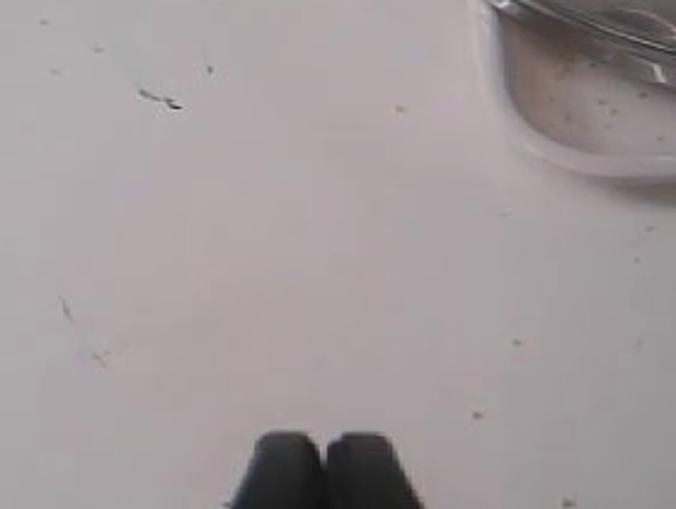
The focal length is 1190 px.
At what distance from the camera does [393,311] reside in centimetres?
27.1

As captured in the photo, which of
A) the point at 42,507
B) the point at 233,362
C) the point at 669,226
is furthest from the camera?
the point at 669,226

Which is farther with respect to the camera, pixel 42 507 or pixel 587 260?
pixel 587 260

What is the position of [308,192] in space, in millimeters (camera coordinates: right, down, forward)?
(-7, -15, 294)

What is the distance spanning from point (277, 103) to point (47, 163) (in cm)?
6.2

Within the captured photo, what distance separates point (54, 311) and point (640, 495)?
0.133 metres

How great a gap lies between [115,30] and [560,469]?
0.575 feet

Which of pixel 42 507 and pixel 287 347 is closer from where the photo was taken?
pixel 42 507

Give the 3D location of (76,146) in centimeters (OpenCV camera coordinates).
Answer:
(-6.8, -2.8, 30.5)

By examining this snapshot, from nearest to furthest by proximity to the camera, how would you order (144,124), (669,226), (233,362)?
(233,362)
(669,226)
(144,124)

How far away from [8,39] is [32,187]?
0.058 meters

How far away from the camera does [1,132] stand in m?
0.309

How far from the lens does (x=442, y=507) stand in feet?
0.785

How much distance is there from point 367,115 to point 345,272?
5.3 centimetres

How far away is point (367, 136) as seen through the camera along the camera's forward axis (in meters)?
0.306

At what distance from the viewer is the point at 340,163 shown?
0.986 feet

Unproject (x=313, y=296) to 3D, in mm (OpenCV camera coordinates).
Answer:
(-6, 10, 274)

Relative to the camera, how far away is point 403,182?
0.296m

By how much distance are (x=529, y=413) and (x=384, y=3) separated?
13.8cm

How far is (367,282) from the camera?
276mm

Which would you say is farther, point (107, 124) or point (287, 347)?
point (107, 124)

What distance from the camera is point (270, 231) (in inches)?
11.28

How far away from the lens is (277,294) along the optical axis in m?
0.274
